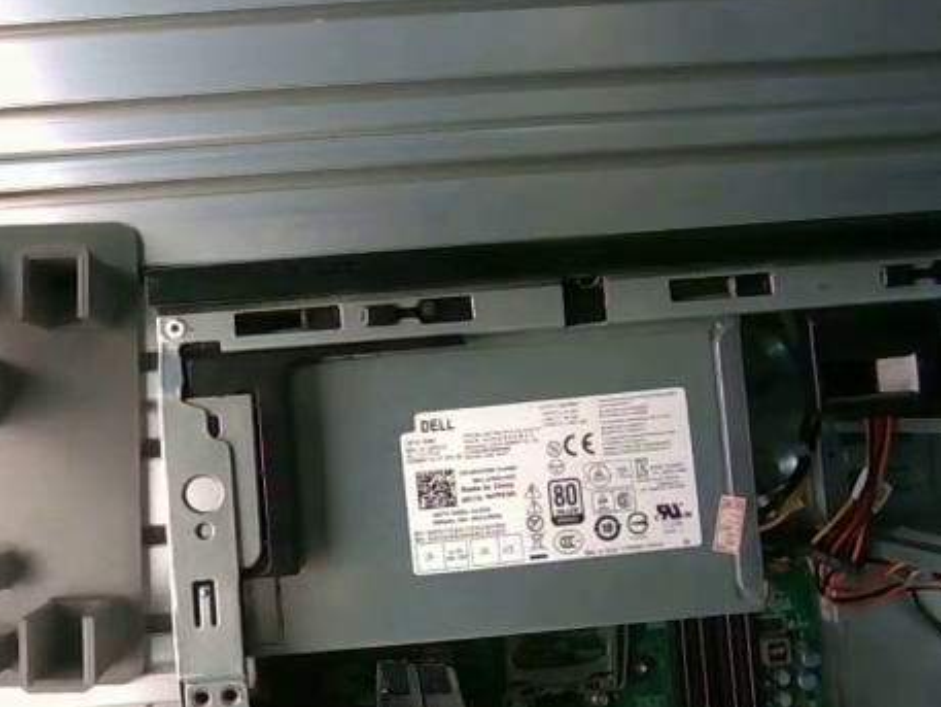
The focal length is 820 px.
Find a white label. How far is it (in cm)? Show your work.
Position in the image: (559, 479)
Opposite edges: (405, 496), (692, 467)
Size in the image = sqrt((692 - 405)^2 + (496 - 467)^2) = 288 px
Physical size: about 7.7 cm
Depth = focal length * physical size / size in the image = 820 * 7.7 / 288 = 21.9 cm
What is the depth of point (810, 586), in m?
0.357
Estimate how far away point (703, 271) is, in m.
0.210
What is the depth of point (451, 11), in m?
0.384
